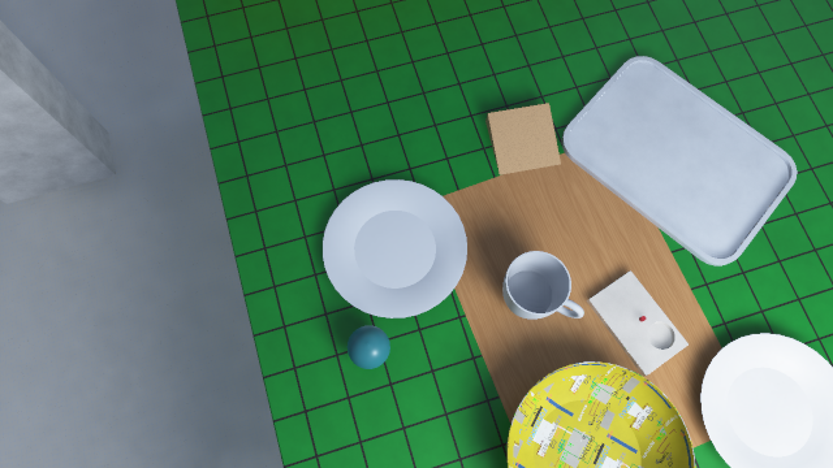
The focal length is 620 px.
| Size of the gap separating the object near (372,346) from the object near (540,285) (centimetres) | 16.5 |
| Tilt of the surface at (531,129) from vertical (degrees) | 75 |
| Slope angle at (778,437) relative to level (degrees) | 0 |
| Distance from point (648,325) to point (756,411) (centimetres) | 17.6 |
